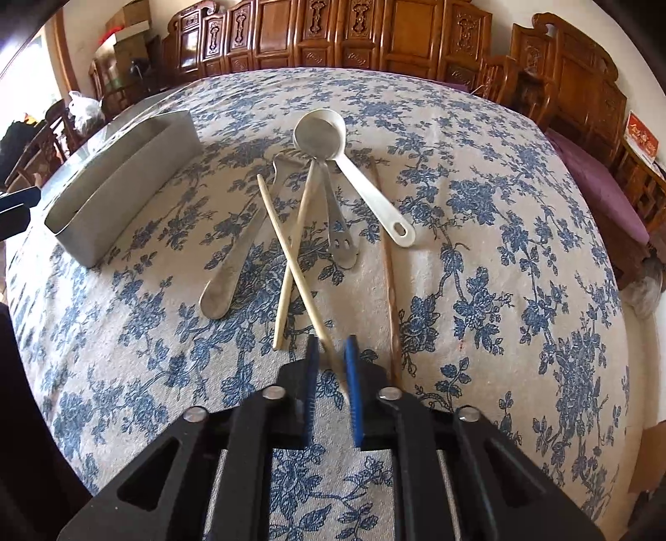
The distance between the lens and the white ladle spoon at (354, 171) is 17.6 centimeters.
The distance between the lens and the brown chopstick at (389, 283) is 15.1 centimeters.
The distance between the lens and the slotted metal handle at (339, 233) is 17.3 centimeters.
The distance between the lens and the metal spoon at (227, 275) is 15.2 centimeters.
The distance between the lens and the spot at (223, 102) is 36.4 centimeters.
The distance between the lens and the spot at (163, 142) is 19.7 centimeters.
